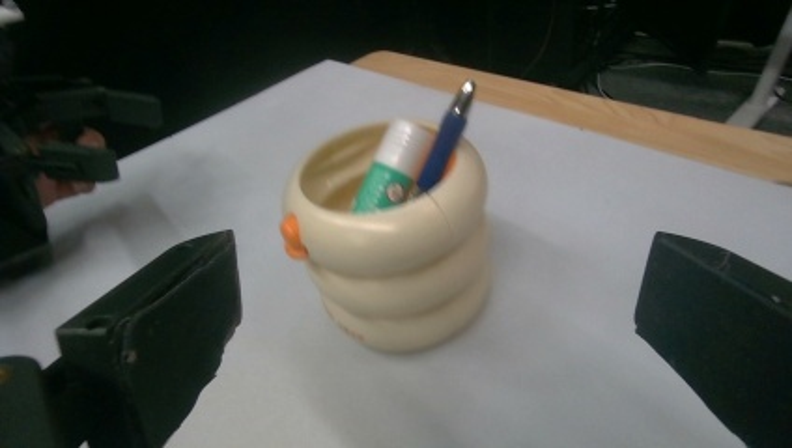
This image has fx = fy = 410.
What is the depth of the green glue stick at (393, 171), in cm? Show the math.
True size ≈ 2.3 cm
Opposite edges: (373, 162), (414, 181)
Size in the image = √((414 − 373)² + (181 − 162)²) = 45 px
Depth = focal length × true size ÷ size in the image = 410 × 2.3 ÷ 45 = 21.0 cm
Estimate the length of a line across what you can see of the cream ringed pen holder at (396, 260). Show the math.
True size ≈ 9.7 cm
Opposite edges: (284, 237), (486, 237)
Size in the image = 486 − 284 = 202 px
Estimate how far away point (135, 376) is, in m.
0.058
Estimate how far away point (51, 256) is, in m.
0.358
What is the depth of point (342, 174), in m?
0.239
